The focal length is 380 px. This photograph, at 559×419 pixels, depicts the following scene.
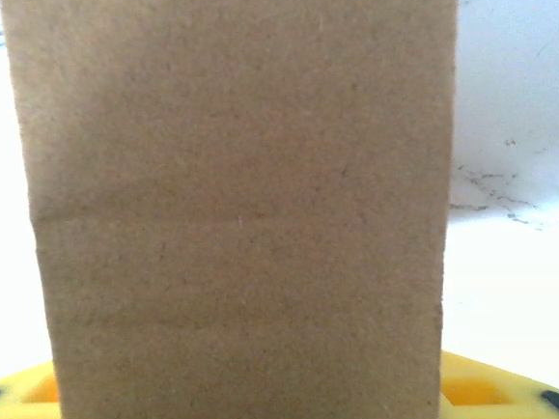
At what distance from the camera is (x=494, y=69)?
156 mm

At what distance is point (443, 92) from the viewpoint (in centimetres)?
5.1

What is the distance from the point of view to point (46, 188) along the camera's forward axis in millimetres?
51

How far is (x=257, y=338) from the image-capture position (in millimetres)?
56

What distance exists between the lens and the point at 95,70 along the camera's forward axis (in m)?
0.05

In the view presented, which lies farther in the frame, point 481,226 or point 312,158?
point 481,226

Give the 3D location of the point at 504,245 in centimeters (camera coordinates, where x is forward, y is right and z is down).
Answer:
(17.9, 10.5, 1.7)

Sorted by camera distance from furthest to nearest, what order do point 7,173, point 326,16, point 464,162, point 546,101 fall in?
point 7,173
point 464,162
point 546,101
point 326,16

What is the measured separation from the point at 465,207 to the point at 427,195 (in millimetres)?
156

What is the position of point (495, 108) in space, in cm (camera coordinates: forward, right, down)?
(16.1, 9.1, -4.3)

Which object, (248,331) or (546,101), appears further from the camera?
(546,101)

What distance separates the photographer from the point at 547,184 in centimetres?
15.3

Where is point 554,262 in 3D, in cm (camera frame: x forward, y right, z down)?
(16.1, 11.5, 2.2)

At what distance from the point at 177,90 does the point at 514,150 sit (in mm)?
158

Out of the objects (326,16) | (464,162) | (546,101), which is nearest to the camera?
(326,16)

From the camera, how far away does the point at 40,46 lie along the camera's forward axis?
0.158 feet

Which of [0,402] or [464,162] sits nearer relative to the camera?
[0,402]

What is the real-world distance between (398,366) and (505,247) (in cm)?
15.1

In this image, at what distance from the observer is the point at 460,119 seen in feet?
0.59

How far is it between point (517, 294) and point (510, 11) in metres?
0.12

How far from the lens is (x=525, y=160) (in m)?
0.16

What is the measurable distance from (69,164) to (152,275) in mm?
19

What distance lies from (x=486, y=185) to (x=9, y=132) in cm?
80.2
